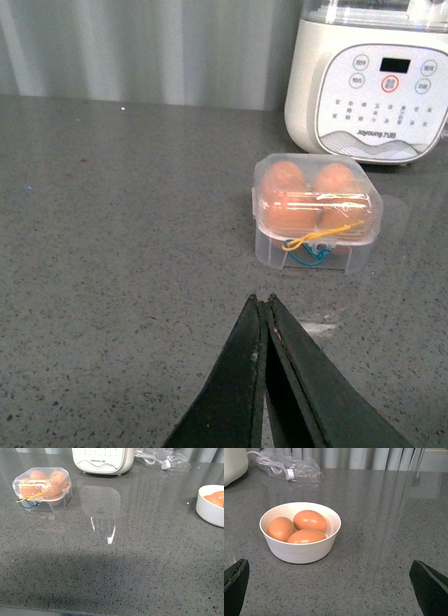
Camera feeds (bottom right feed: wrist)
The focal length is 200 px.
How far must the arm move sideways so the gripper is aligned with the round white bowl seen at (300, 551) (millimeters)? Positive means right.
-21
If the end effector travels 300mm straight along where it's pointed, does it stop short of the round white bowl seen at (300, 551)? Return a boolean.
false
